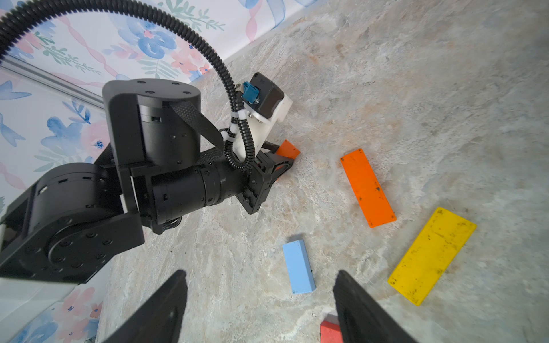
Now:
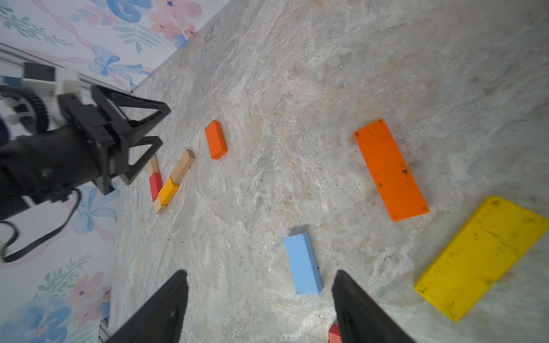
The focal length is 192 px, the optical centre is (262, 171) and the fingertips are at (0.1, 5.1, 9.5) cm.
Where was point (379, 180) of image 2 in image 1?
[359, 195]
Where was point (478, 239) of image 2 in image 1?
[430, 239]
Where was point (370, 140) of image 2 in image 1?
[352, 164]
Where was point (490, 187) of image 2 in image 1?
[438, 201]
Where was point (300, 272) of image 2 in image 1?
[296, 275]
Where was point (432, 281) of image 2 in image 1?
[400, 274]
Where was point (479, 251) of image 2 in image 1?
[431, 248]
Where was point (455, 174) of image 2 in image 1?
[414, 192]
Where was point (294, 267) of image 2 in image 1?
[291, 271]
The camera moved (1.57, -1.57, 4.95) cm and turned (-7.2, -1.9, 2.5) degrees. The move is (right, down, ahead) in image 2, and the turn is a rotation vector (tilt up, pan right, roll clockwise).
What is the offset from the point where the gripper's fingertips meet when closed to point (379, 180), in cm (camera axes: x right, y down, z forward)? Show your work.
Same point in image 1: (359, 195)
Lens distortion: small, but non-square pixels can throw off triangulation
Estimated depth ≈ 18.8 cm
Right of the camera = (x − centre x) × depth ÷ focal length = (379 − 262) × 18.8 ÷ 192 = 11.5 cm
Down from the camera = (y − centre y) × depth ÷ focal length = (180 − 171) × 18.8 ÷ 192 = 0.9 cm
From the fingertips = (right, down, depth) − fingertips = (11.5, 0.9, 18.8) − (0.1, 5.1, 9.5) = (11.4, -4.2, 9.3) cm
If I closed now, would that point be between the fingertips? no
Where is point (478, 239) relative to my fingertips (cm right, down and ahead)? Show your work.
Same point in image 1: (430, 239)
Lens distortion: small
With the camera's turn undone = (430, 239) rotated by (7.2, 1.9, -2.5) degrees = (438, 207)
Shift in x = 438 − 478 = -40 px
Pixels from centre = 438 − 262 = 176 px
Depth = (focal length × move right − pixels from centre × move ahead) ÷ shift = (192 × 1.57 − 176 × 4.95) ÷ (-40) = (301.44 − 871.2) ÷ (-40) = -569.76 ÷ (-40) = 14.2 cm
Right of the camera ≈ 16.0 cm
Down from the camera ≈ 4.7 cm
From the fingertips = (right, down, depth) − fingertips = (16.0, 4.7, 14.2) − (0.1, 5.1, 9.5) = (15.9, -0.4, 4.7) cm
If I closed now, would that point be between the fingertips? no
